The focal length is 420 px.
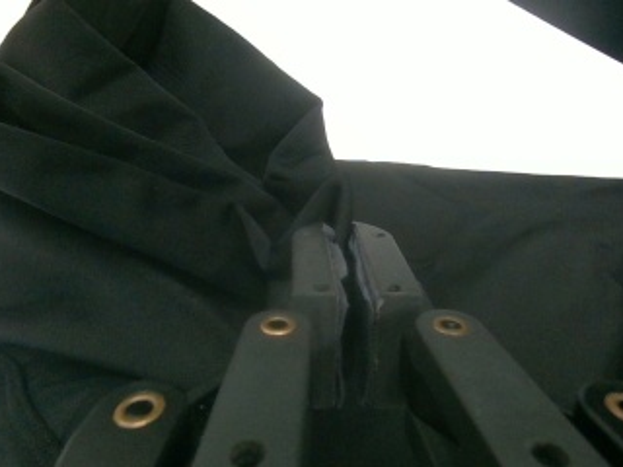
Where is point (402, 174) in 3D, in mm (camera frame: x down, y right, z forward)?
(-31, 48, 226)

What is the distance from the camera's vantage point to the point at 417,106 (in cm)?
27.0

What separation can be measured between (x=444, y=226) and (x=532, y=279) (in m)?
0.046

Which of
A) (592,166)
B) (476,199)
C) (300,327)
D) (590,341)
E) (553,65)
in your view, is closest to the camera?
(300,327)

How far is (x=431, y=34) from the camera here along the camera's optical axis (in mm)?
334

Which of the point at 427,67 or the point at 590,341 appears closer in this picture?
the point at 590,341

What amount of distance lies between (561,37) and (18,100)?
42.9 cm

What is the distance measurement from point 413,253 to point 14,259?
0.161 meters

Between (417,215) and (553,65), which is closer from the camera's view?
(417,215)

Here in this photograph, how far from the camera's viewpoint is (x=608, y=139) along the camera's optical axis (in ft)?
0.988

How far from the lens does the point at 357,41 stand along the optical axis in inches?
11.87

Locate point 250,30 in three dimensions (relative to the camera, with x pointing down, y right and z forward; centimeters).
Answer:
(-13.5, -4.1, 27.9)

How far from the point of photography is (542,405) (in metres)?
0.055

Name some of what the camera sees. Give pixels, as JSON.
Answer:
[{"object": "cloth", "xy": [176, 195]}]

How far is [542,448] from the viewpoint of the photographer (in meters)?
0.050

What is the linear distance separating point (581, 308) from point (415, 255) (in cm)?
7.8

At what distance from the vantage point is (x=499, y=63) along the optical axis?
1.088 feet

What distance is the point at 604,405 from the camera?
0.057 meters
